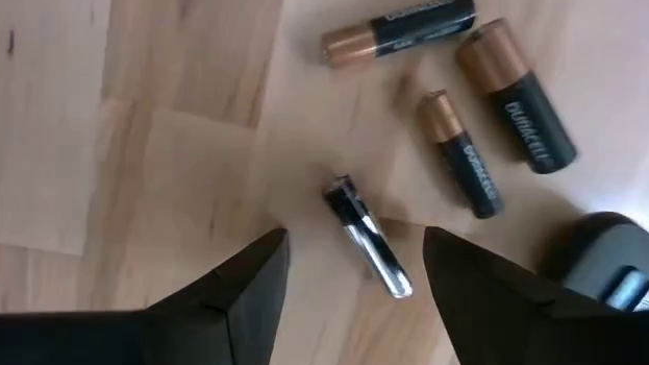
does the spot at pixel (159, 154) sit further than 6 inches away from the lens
No
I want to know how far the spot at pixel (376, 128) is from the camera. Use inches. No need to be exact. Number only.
4
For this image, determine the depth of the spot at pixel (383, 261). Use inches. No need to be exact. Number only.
4
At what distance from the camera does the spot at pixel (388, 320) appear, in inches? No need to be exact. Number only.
5
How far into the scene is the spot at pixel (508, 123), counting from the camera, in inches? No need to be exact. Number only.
4
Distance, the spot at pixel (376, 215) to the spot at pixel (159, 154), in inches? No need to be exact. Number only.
3
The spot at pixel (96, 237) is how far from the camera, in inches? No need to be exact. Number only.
4
